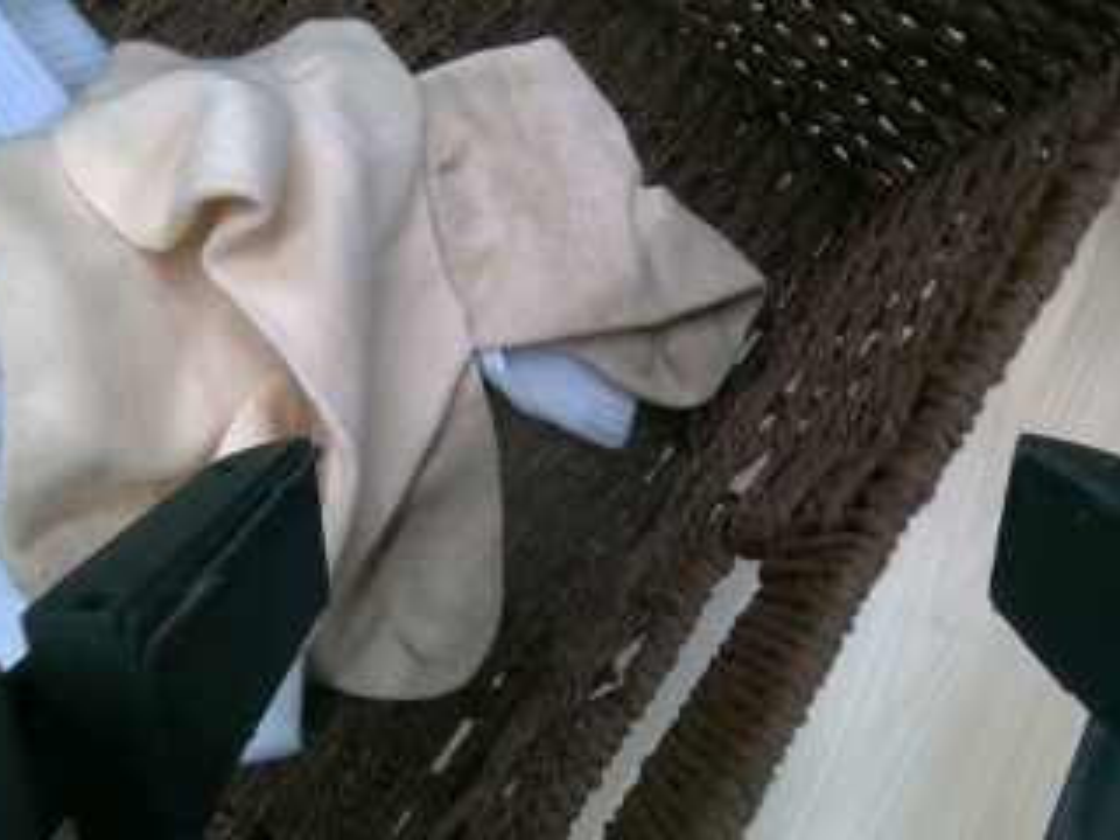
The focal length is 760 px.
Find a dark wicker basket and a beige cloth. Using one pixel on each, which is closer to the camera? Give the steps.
Dark wicker basket: pixel (897, 138), depth ≈ 23.4 cm
Beige cloth: pixel (288, 222), depth ≈ 14.7 cm
Comparison: 14.7 < 23.4
Answer: beige cloth
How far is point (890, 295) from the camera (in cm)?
18.6
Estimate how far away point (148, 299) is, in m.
0.15
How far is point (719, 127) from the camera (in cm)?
25.6
